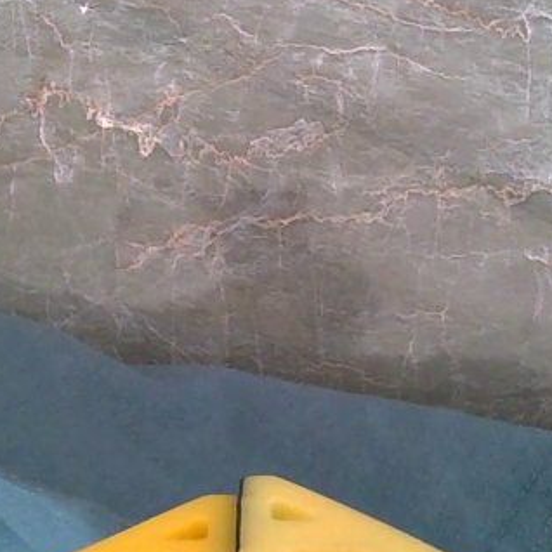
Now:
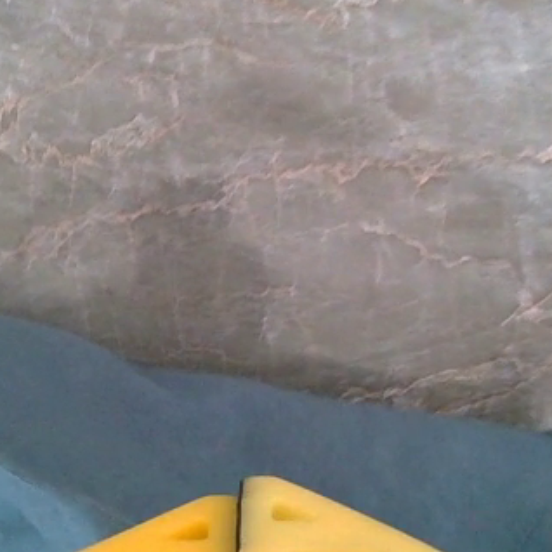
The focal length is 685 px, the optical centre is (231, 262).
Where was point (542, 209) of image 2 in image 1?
out of view
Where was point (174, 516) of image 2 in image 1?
on the gripper
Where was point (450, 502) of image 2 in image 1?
out of view
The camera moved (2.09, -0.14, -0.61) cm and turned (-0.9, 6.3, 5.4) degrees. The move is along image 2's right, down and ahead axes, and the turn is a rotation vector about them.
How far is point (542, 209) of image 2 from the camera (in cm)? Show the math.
In image 1: out of view, so can't triangulate
Depth ≈ 20.6 cm
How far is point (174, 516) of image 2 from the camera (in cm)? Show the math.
In image 1: it moves with the camera, so can't triangulate
Depth ≈ 8.2 cm
